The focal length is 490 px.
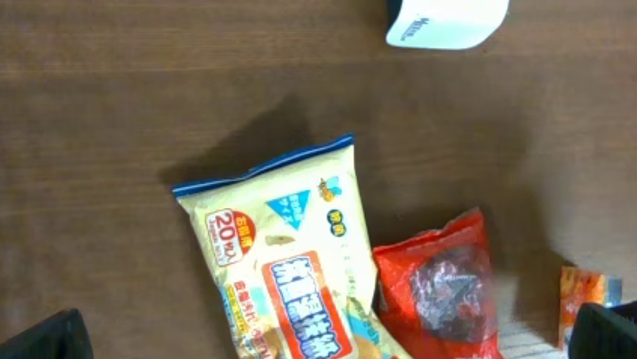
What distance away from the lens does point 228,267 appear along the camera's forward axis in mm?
353

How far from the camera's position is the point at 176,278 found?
14.86 inches

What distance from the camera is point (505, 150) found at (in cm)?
44.1

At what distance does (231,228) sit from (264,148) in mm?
75

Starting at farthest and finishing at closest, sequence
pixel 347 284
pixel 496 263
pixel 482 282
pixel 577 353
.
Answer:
pixel 496 263 → pixel 482 282 → pixel 347 284 → pixel 577 353

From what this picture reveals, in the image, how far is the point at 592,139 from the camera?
18.20 inches

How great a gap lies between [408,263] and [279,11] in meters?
0.230

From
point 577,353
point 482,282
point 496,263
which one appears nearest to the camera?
point 577,353

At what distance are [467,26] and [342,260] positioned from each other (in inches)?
8.29

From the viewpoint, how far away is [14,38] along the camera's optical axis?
1.185ft

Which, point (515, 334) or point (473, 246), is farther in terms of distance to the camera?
point (515, 334)

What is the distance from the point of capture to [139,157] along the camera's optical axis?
1.233ft

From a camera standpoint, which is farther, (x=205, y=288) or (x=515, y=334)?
(x=515, y=334)

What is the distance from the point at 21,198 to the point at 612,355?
38.2cm

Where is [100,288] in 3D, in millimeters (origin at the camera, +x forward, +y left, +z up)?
(366, 160, -80)

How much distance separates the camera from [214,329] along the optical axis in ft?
1.251

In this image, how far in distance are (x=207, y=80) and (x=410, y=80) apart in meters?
0.173

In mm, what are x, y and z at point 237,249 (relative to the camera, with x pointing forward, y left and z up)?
(353, 58, -50)

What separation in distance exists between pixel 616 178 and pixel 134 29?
45.7 centimetres

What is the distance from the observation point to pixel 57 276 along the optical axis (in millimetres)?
361

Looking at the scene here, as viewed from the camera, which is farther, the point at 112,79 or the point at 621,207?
the point at 621,207

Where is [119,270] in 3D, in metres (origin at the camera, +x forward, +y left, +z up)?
(0.369, 0.147, -0.067)

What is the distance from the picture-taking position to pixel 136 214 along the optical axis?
1.225 feet
